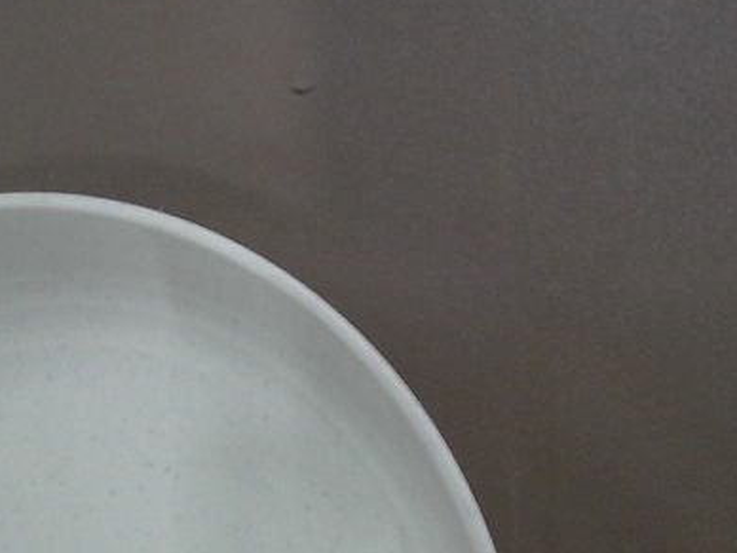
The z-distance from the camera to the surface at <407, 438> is 170mm.
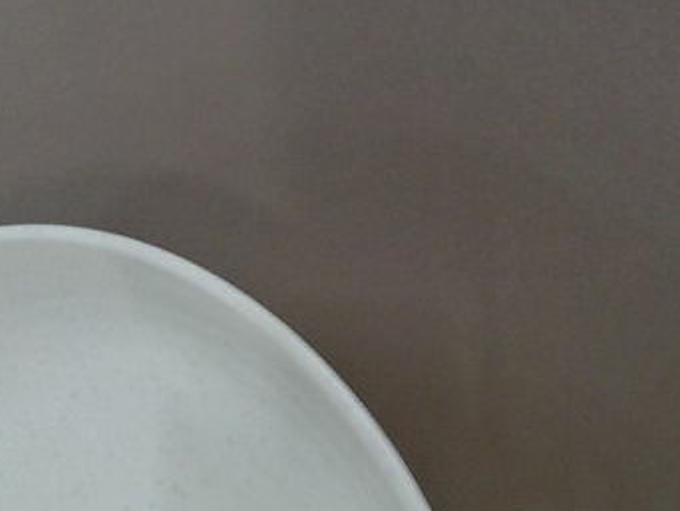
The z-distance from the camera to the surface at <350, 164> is 194mm.
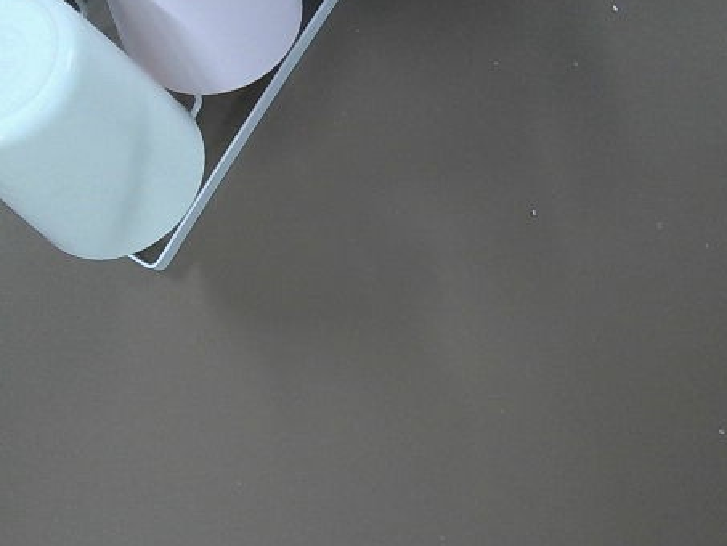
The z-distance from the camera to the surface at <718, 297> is 345mm.
